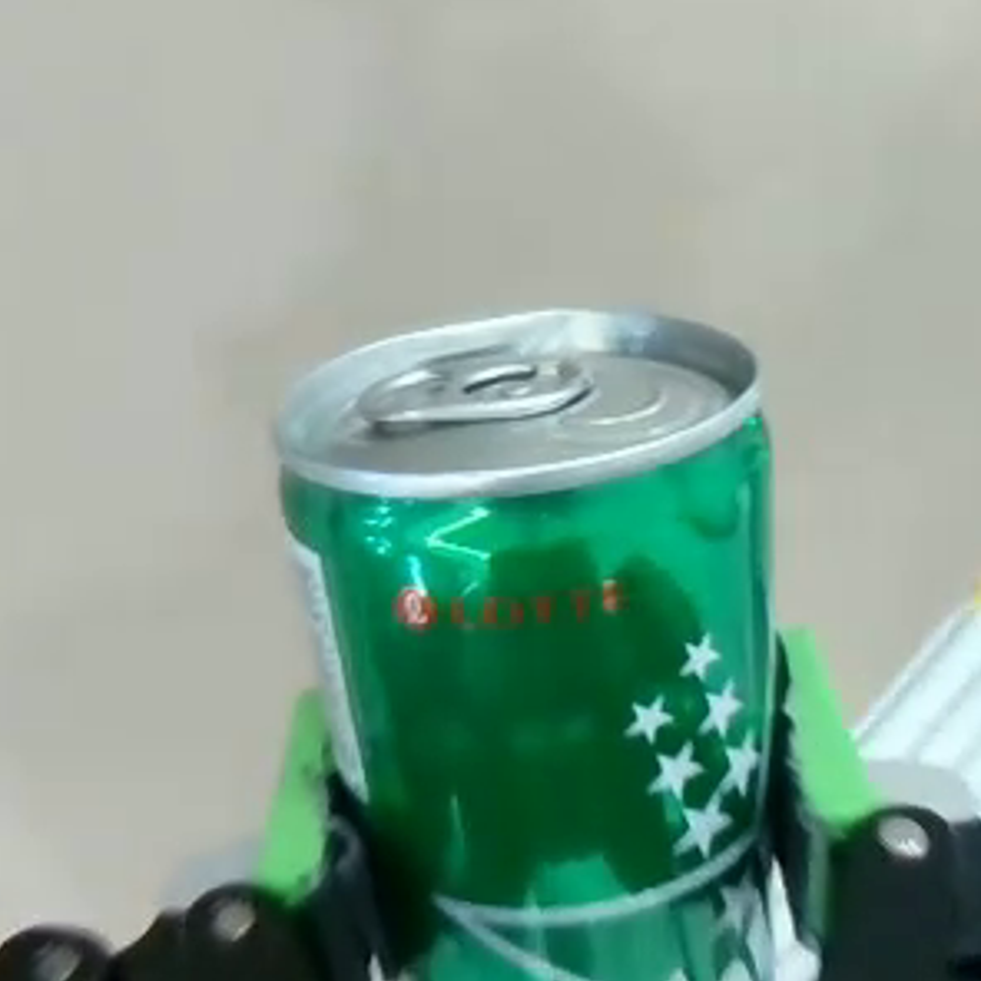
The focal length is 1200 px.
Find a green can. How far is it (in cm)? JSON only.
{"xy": [521, 495], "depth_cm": 10.3}
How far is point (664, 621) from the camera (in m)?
0.109
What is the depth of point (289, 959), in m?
0.095
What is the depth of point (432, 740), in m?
0.112
